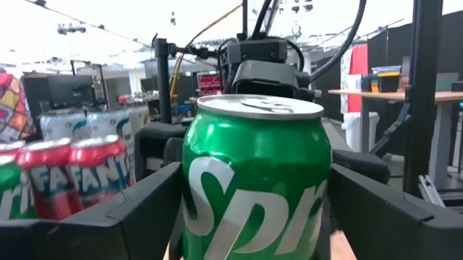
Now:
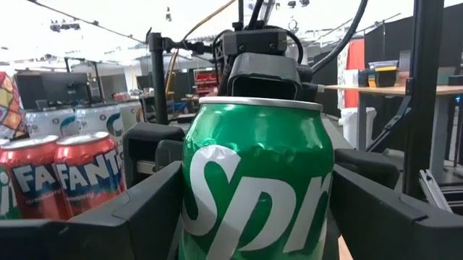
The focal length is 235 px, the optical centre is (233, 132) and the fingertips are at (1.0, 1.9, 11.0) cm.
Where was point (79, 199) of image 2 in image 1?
[91, 199]
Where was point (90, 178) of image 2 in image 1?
[101, 180]
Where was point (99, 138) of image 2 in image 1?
[110, 142]
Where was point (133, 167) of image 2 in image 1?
[143, 163]
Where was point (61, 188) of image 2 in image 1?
[74, 189]
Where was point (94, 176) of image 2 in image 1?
[105, 178]
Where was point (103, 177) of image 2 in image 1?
[113, 179]
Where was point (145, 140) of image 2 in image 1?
[155, 138]
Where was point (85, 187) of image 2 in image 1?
[96, 188]
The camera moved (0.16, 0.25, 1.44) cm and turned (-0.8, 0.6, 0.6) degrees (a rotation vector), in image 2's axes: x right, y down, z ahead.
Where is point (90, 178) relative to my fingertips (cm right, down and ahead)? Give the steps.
Same point in image 1: (101, 180)
Lens distortion: small, but there's too little parallax to triangulate reliably
Depth by eye ≈ 25.7 cm
Right of the camera ≈ -15.8 cm
Down from the camera ≈ 5.2 cm
From the fingertips = (right, down, depth) − fingertips = (-15.8, 5.2, 25.7) − (1.0, 1.9, 11.0) = (-16.8, 3.3, 14.7) cm
If I closed now, would that point be between the fingertips? no
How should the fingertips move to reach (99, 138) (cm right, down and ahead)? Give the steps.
Same point in image 1: (110, 142)
Lens distortion: small
With the camera's turn undone = (110, 142) rotated by (0.8, -0.6, -0.6) degrees = (107, 140)
Shift in x = 107 − 99 = 8 px, too small to triangulate
Depth by eye ≈ 27.2 cm
Right of the camera ≈ -15.7 cm
Down from the camera ≈ 0.7 cm
From the fingertips = (right, down, depth) − fingertips = (-15.7, 0.7, 27.2) − (1.0, 1.9, 11.0) = (-16.7, -1.2, 16.2) cm
If I closed now, would that point be between the fingertips? no
